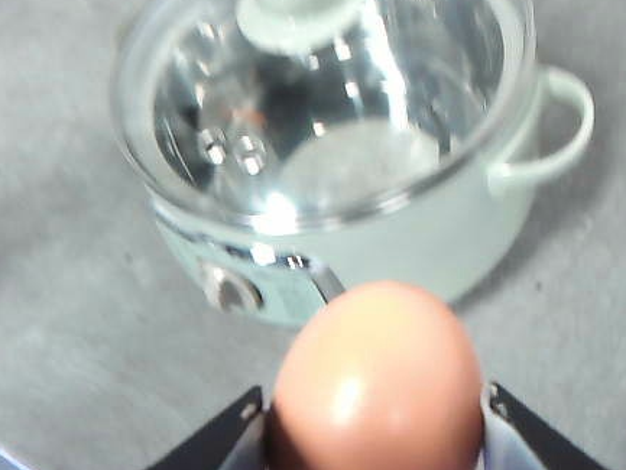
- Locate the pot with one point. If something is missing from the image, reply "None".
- (393, 243)
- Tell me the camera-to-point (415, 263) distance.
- around 13.6 inches
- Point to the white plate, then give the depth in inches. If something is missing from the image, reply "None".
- None
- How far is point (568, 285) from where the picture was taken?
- around 16.0 inches
